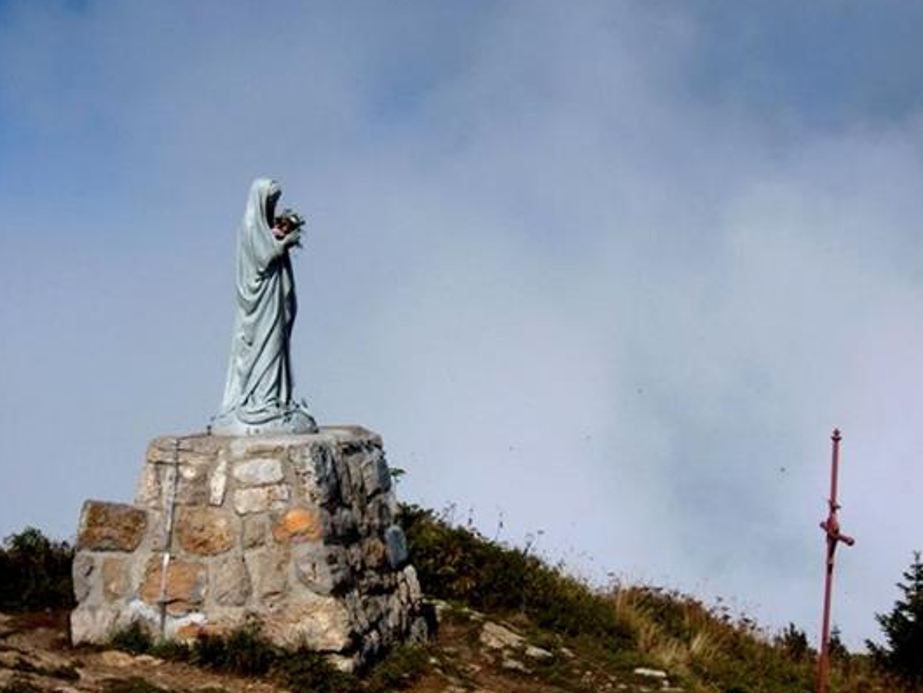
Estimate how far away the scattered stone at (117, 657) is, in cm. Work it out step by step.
Edge pixels: (100, 656), (134, 660)
Actual size ≈ 27.5 cm
Size in pixels = √((134 − 100)² + (660 − 656)²) = 34 px
Focal length ≈ 1250 px
Depth = focal length × actual size ÷ size in pixels = 1250 × 27.5 ÷ 34 = 1011.0 cm
